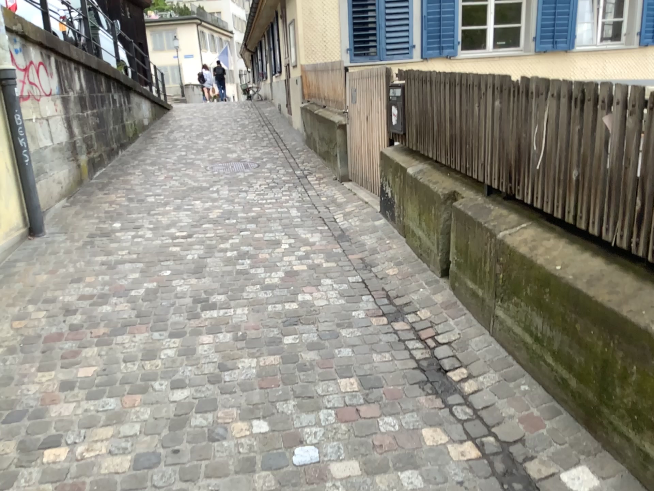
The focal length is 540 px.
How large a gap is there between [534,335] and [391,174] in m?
2.34

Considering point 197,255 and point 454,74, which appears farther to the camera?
point 197,255

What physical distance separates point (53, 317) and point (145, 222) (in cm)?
190

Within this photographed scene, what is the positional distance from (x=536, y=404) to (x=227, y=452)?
1269 millimetres

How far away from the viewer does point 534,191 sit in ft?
8.22

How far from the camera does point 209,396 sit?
242cm

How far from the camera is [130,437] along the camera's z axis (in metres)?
2.17

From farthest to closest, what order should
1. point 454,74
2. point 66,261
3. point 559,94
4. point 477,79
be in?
1. point 66,261
2. point 454,74
3. point 477,79
4. point 559,94

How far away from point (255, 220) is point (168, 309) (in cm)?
183

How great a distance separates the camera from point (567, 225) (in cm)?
243

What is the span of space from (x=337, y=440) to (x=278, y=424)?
0.26 metres

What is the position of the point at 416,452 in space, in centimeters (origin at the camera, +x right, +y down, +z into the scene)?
(36, 79, 205)

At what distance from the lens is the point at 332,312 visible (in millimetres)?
3186

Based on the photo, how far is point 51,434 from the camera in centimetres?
220

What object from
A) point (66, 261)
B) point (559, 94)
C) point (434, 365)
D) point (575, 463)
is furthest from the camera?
point (66, 261)

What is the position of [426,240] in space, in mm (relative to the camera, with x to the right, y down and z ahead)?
(718, -37, 3674)

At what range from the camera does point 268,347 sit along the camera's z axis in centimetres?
281

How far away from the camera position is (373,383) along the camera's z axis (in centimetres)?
249

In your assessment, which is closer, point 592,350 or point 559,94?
point 592,350

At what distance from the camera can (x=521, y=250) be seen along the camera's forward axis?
2.38m

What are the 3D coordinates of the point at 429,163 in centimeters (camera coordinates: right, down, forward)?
(77, -59, 387)

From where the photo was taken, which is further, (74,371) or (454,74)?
(454,74)

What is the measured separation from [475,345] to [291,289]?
1.29 meters
